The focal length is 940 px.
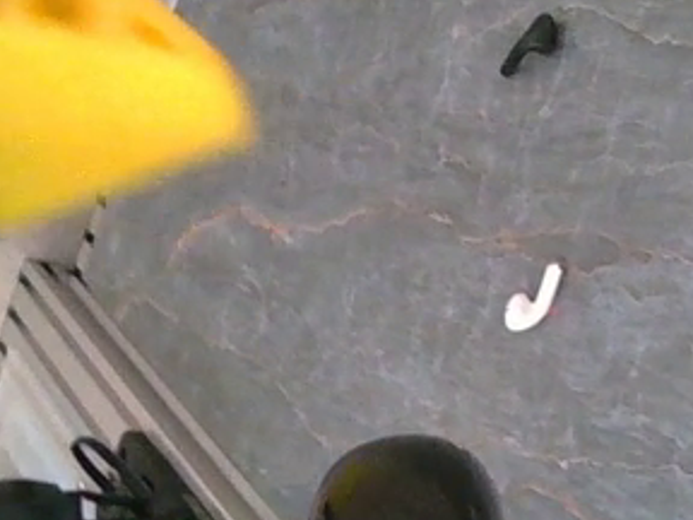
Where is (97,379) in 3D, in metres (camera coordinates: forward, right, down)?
(0.648, -0.167, 0.082)

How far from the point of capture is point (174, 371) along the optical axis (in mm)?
581

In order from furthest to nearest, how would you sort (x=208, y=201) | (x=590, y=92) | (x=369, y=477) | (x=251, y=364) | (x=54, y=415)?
(x=54, y=415)
(x=208, y=201)
(x=251, y=364)
(x=590, y=92)
(x=369, y=477)

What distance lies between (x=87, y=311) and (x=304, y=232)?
239 millimetres

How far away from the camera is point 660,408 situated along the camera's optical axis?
33.5cm

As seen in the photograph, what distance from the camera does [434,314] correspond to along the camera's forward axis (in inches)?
16.85

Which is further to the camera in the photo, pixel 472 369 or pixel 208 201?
pixel 208 201

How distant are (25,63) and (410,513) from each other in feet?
0.289

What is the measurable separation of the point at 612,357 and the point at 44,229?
0.524m

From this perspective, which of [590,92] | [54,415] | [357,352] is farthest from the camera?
[54,415]

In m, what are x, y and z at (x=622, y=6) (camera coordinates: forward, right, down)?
(0.377, 0.110, -0.101)

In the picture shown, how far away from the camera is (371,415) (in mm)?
448

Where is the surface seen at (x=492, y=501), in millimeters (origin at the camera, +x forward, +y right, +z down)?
(89, 14, 24)

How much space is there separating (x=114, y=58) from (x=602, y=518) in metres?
0.274

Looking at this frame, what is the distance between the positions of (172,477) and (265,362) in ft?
0.346

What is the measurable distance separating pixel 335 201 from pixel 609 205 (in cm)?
16.6

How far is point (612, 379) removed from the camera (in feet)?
1.155

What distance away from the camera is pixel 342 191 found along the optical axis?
48.7 centimetres

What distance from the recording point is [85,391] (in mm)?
657

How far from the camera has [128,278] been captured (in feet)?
2.094

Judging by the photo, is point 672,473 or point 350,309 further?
point 350,309

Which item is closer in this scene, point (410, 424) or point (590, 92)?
point (590, 92)

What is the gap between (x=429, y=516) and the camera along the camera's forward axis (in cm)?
8.5
